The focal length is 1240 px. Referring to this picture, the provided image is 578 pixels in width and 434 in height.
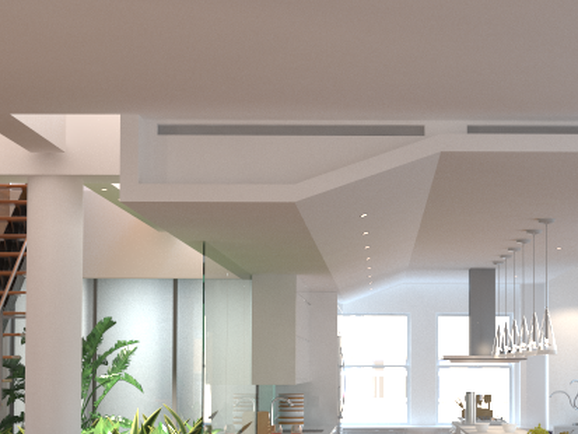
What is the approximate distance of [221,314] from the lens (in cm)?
905

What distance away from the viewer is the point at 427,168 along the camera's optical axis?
6691 mm

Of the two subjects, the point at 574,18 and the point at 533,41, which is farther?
the point at 533,41

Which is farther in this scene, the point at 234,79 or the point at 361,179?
the point at 361,179

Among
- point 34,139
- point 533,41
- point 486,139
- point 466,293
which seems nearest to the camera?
point 533,41

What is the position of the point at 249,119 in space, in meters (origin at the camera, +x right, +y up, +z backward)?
(-0.20, 0.49, -6.47)

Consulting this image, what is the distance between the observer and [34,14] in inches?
183

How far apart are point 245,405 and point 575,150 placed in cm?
514

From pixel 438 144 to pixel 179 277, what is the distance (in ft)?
19.2

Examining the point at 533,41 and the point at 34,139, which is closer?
the point at 533,41

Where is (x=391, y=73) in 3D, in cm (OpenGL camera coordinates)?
(44, 62, -542)

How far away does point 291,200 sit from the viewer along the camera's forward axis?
628 centimetres

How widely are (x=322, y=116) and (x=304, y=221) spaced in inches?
36.4

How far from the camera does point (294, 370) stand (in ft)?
36.0

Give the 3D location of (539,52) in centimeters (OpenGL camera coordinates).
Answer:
(101, 66, -501)

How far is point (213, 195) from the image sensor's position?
6.32m

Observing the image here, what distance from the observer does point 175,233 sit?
7.78 metres

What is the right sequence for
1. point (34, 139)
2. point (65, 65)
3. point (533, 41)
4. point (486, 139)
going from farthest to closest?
point (34, 139) > point (486, 139) > point (65, 65) > point (533, 41)

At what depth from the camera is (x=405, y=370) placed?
1606 centimetres

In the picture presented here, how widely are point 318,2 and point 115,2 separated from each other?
707 millimetres

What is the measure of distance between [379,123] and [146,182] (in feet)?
4.05

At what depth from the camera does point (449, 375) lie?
52.5 feet

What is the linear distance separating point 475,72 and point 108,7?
1657 millimetres
